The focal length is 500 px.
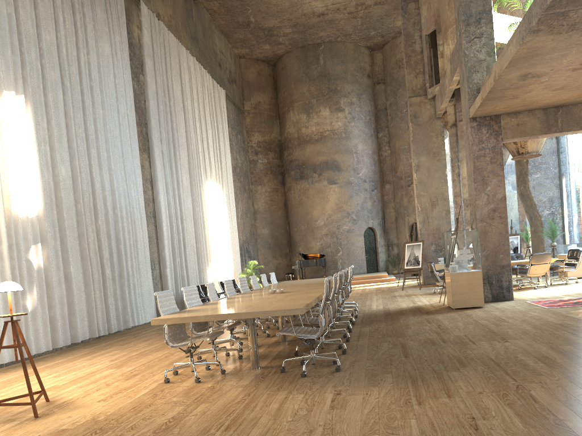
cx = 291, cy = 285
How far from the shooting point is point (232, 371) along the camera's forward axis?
19.3 feet

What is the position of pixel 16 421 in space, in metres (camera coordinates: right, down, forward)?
(-2.50, 1.24, 4.55)

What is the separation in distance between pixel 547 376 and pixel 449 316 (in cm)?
453

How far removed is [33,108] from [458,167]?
14038 mm

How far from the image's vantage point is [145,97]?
1358 centimetres

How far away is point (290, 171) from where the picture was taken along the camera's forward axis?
25435mm

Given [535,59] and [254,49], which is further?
[254,49]

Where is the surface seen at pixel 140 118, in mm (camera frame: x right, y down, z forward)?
(-4004, -4439, 13253)

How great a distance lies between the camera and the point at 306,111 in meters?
24.3

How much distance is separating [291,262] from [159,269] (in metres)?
13.4

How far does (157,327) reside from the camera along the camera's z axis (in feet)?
37.9

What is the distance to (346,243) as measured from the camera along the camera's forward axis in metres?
24.3

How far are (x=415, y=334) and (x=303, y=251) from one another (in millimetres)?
18139

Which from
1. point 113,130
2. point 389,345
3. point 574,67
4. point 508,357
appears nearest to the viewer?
point 508,357

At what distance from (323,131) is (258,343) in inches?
724

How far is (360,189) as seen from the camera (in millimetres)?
24398

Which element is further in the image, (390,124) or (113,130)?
(390,124)

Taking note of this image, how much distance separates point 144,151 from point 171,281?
11.8 ft

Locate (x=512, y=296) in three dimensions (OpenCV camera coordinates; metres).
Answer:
(4.61, 0.22, 10.41)

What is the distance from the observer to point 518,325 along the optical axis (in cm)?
724

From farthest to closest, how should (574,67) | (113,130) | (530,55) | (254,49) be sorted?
(254,49)
(113,130)
(574,67)
(530,55)

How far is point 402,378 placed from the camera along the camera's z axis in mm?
4820

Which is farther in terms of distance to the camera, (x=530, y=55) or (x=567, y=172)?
(x=567, y=172)
